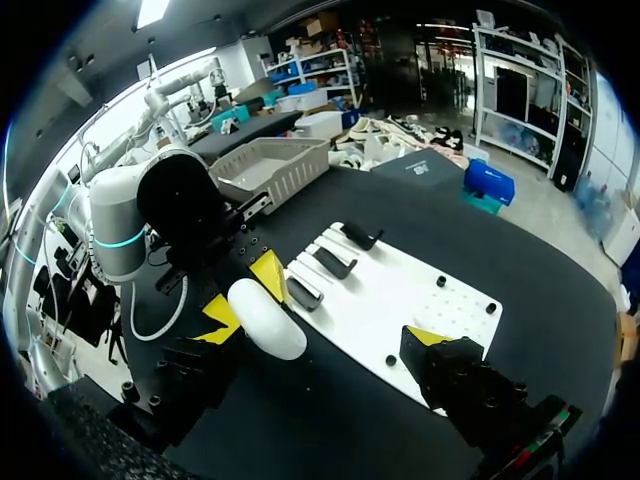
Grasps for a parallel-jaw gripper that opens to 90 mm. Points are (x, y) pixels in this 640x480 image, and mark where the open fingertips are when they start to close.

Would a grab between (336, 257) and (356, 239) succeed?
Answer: No

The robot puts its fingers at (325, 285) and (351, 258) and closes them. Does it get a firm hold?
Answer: Yes

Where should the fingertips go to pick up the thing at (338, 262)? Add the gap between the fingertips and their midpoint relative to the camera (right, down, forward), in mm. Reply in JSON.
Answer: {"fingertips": [[325, 280], [344, 258]], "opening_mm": 42, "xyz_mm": [14, 24, 290]}

